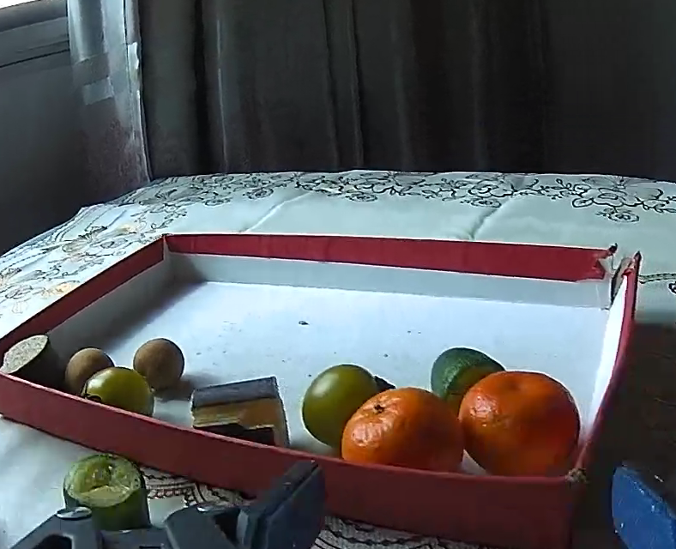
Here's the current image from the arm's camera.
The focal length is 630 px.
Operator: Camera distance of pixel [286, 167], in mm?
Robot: Close to 955 millimetres.
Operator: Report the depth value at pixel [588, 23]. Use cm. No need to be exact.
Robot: I'd say 115 centimetres.
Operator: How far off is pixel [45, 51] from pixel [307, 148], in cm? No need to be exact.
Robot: About 45 centimetres apart.
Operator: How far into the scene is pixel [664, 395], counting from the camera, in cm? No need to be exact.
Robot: Roughly 26 centimetres.
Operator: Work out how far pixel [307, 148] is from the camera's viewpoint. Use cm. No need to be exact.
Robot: I'd say 98 centimetres.
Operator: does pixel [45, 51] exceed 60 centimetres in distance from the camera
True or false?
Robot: True.
